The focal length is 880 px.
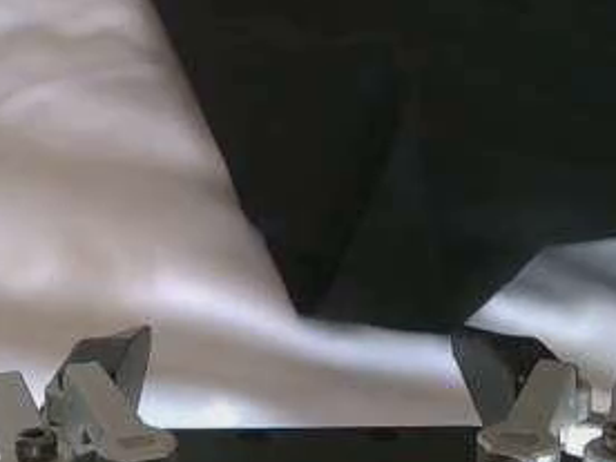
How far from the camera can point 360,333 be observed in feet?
0.78

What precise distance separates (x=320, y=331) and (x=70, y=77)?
15.5 cm

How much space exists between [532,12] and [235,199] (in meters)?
0.19

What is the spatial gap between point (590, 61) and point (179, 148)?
178 mm

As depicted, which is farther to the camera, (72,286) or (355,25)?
(355,25)

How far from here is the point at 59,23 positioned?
35.8cm

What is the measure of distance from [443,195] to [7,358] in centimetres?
13.7

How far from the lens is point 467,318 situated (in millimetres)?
247

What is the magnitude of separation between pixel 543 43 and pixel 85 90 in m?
0.19

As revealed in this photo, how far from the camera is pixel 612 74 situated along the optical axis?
355 mm

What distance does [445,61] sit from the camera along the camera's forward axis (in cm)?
34.5

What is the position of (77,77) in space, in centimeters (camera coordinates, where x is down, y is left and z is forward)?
(-5.9, 8.8, 32.7)

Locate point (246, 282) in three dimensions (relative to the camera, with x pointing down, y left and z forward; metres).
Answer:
(0.014, 0.017, 0.250)

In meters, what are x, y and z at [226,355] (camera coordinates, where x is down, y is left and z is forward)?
(0.032, 0.021, 0.231)

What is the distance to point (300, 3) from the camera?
0.37 meters

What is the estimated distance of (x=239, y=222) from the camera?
0.27m

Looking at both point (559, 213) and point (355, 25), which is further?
point (355, 25)

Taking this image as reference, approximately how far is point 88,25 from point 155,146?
0.09 m

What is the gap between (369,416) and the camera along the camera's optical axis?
220 mm

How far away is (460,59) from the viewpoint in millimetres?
349
